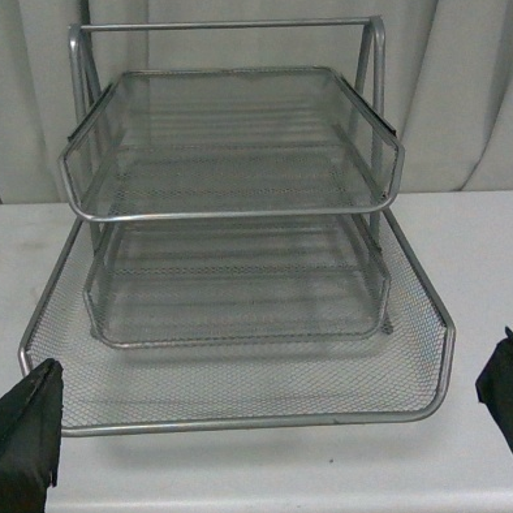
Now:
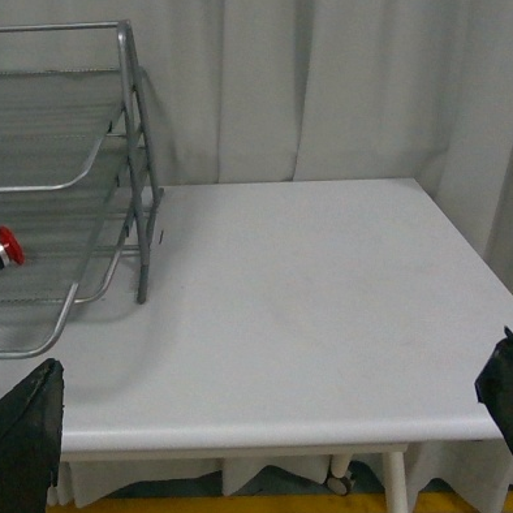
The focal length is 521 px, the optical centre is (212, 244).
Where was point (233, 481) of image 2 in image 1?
hidden
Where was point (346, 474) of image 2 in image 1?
hidden
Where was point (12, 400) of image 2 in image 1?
on the gripper
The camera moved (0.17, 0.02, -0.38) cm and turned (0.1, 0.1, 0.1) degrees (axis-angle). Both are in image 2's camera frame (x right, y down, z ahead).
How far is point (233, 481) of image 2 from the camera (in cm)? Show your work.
Match in image 1: hidden, so can't triangulate
Estimated depth ~ 99.3 cm
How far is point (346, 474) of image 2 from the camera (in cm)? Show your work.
Match in image 1: hidden, so can't triangulate
Estimated depth ~ 101.9 cm
